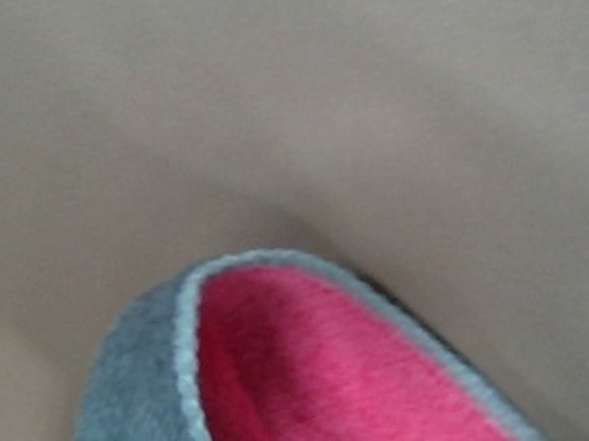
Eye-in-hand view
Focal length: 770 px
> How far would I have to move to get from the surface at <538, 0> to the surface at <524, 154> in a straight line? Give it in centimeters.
2.9 cm
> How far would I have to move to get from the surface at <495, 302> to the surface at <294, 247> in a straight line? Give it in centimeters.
4.4 cm
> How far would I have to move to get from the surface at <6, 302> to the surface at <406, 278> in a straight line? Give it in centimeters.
10.2 cm
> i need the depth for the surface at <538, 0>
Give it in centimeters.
14.5 cm
